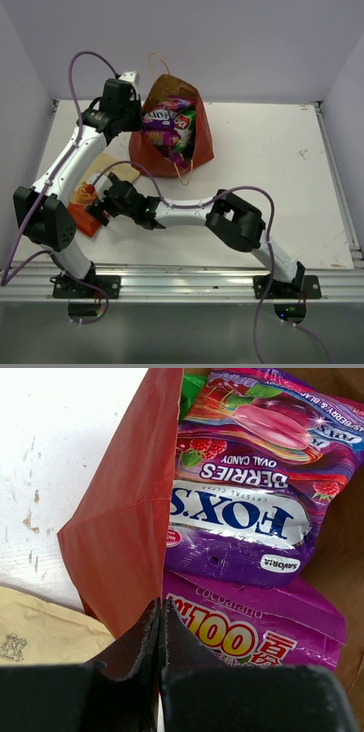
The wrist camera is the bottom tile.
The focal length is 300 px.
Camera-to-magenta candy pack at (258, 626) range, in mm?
182
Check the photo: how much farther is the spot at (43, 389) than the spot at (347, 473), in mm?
183
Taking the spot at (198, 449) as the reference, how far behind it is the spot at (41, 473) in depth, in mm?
167
